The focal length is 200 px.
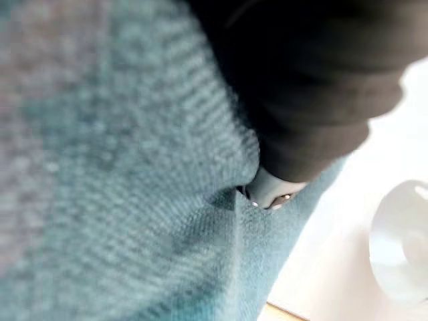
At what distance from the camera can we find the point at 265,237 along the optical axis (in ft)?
0.38

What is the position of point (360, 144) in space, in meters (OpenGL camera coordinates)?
(0.047, 0.007, -0.068)

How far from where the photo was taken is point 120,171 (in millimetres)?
55

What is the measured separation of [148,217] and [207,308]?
49 mm

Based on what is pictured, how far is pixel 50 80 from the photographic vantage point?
0.138 ft

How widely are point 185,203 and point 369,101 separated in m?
0.07

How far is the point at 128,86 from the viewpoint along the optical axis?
0.05 metres

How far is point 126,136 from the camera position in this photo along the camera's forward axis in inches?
2.06

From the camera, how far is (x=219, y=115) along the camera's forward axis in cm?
6.5

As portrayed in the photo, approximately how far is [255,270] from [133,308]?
0.223 ft

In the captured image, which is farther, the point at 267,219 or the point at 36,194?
the point at 267,219

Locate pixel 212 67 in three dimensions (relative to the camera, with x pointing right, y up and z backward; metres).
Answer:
(-0.002, 0.028, -0.059)

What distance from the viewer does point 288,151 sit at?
0.07m

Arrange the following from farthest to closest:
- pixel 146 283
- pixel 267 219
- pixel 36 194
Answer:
1. pixel 267 219
2. pixel 146 283
3. pixel 36 194

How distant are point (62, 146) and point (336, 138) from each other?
7.6cm

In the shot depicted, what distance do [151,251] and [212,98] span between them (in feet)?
0.18

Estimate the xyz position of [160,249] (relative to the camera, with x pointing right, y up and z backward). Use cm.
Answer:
(-2.1, -2.9, -7.0)

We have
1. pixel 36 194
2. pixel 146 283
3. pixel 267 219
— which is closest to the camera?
pixel 36 194

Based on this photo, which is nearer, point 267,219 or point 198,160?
point 198,160

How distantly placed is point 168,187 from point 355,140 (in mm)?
63

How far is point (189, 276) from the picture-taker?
0.08m

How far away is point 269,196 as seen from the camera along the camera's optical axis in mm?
91

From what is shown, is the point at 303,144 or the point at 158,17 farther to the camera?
the point at 303,144
